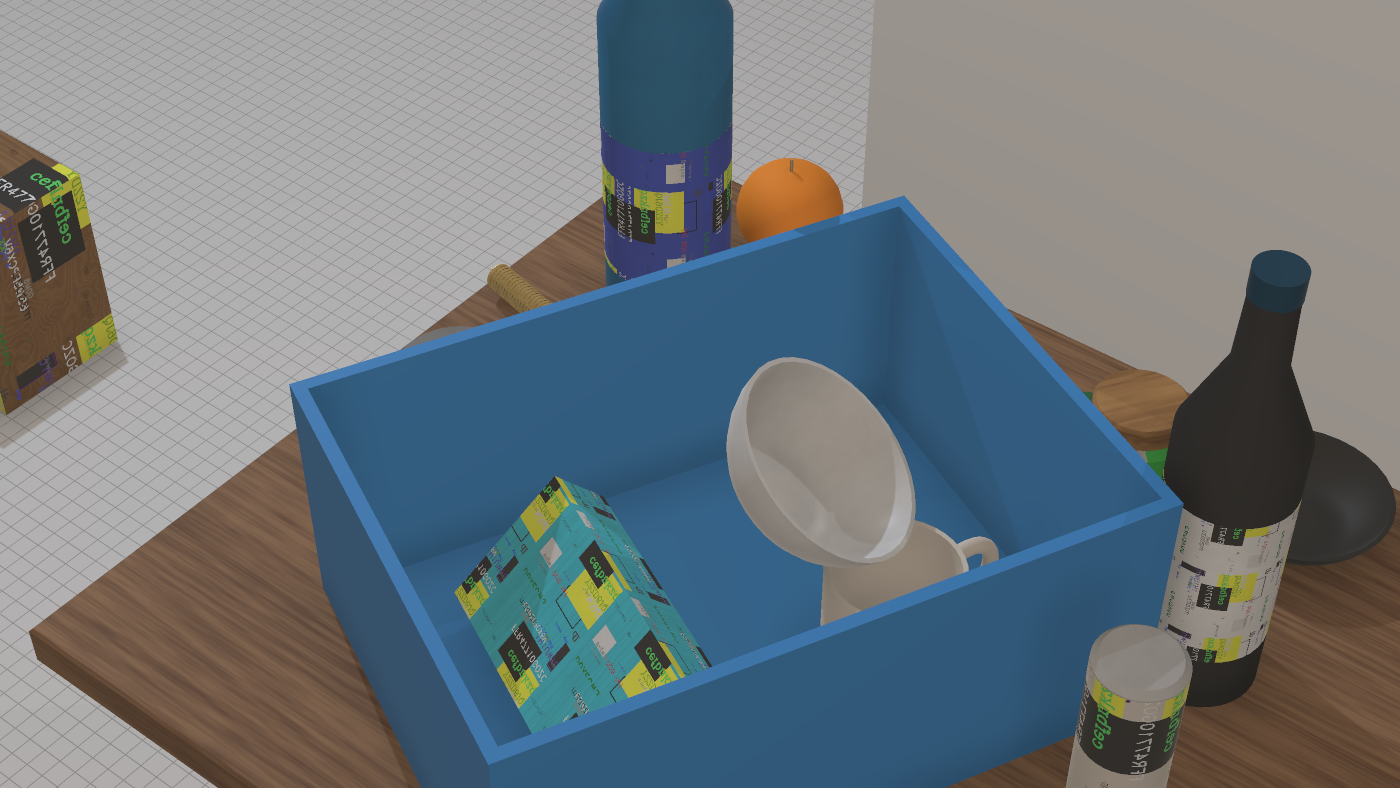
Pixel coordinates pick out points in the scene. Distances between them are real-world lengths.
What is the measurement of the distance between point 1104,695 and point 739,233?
22.91 inches

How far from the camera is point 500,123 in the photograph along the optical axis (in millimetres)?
3243

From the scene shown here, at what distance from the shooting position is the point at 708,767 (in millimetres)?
1151

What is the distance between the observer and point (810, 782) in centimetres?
120.2

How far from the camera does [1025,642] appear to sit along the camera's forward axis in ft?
3.975

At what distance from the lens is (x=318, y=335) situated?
9.508 feet

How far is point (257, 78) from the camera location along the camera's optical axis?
332.7 centimetres

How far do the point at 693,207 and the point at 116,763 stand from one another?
3.964 ft

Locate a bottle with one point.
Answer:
(1239, 487)

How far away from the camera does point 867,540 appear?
1287 millimetres

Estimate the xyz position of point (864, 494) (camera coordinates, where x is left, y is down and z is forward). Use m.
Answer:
(-0.096, 0.059, 1.311)

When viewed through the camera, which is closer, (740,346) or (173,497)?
(740,346)

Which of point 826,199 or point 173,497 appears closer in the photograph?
point 826,199

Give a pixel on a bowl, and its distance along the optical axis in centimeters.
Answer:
(819, 466), 131.7 centimeters

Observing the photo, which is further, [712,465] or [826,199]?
[826,199]

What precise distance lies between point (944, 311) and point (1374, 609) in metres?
0.320

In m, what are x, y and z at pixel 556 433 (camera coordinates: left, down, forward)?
(0.088, 0.024, 1.376)

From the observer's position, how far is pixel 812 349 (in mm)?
1433

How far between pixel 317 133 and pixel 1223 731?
7.164ft
